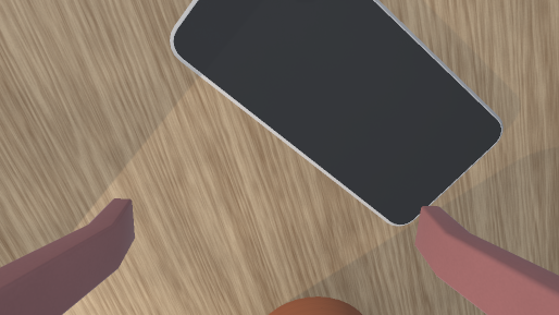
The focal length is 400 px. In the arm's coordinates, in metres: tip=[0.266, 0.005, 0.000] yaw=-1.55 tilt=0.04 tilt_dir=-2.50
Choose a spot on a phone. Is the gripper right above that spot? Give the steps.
Phone: at (332, 71)
Going straight down, the gripper lands at: (266, 156)
Gap right in the picture ≈ 0.029 m
Gap up in the picture ≈ 0.046 m
Picture right, in the arm's axes = (cos(yaw), sin(yaw)) = (cos(-1.55), sin(-1.55)) = (0.021, -1.000)
Picture up, in the arm's axes = (-sin(yaw), cos(yaw)) = (1.000, 0.021)
Move = gap right · picture right + gap up · picture up = 0.029 · (0.021, -1.000) + 0.046 · (1.000, 0.021) = (0.047, -0.028) m
New position = tip + move = (0.266, 0.005) + (0.047, -0.028) = (0.313, -0.023) m
Distance to move = √(0.047² + (-0.028)²) = 0.055 m
Lined up (within 0.02 m)? 0.055 ≥ 0.02, so no
